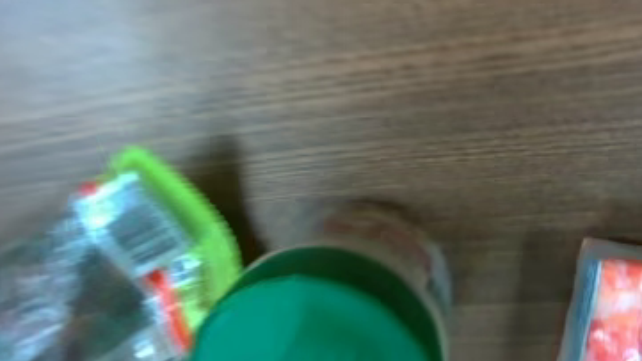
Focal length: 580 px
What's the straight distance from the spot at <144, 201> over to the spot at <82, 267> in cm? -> 3.6 centimeters
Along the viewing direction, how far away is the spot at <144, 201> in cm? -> 20.8 centimeters
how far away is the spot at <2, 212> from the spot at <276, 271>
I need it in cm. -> 16.7 centimeters
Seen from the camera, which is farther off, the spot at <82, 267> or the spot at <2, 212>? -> the spot at <2, 212>
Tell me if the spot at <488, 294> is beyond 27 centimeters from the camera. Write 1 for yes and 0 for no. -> 0
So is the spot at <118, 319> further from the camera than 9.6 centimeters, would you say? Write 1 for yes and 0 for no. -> 1
